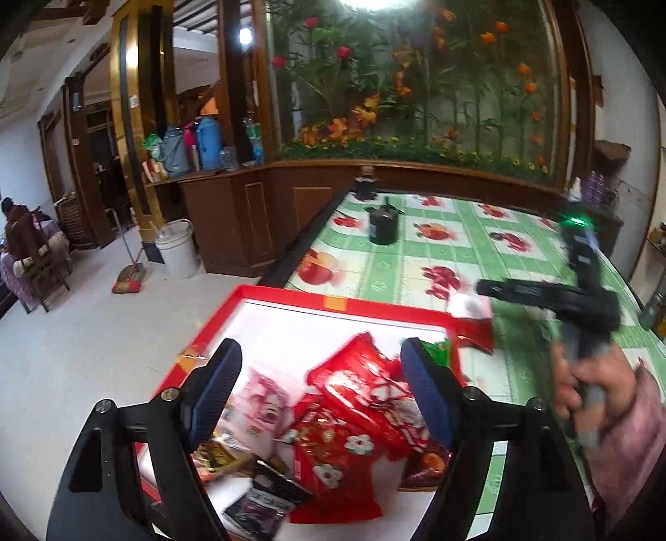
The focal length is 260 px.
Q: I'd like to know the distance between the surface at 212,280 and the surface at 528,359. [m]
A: 1.844 metres
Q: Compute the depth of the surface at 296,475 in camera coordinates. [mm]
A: 141 millimetres
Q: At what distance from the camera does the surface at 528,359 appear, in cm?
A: 22.3 centimetres
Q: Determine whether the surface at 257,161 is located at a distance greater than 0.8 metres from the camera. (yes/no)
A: yes
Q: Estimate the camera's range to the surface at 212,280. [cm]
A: 174.6 centimetres
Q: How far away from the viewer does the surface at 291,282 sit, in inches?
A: 14.4 inches
